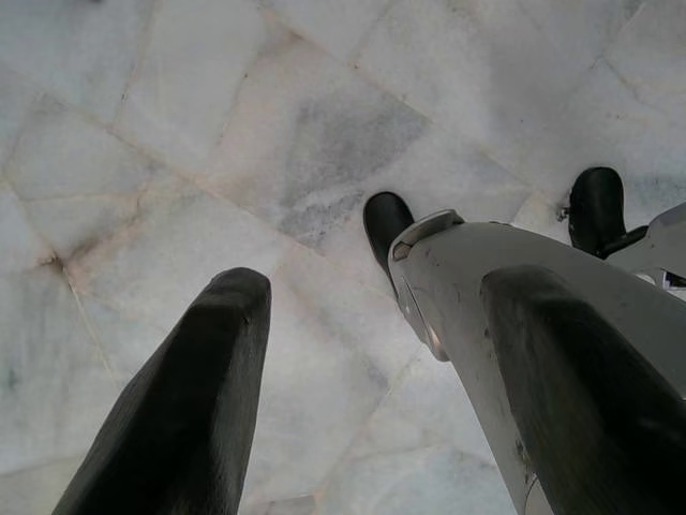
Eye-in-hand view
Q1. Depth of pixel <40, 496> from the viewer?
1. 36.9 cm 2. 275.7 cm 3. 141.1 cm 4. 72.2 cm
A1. 4

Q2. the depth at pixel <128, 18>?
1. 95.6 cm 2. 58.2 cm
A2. 2

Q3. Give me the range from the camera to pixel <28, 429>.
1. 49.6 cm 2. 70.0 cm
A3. 2

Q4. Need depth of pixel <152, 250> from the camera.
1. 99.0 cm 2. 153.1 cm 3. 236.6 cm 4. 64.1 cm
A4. 4

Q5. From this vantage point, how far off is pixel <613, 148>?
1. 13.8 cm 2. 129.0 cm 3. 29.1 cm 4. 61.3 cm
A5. 4

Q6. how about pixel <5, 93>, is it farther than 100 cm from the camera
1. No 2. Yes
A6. 1

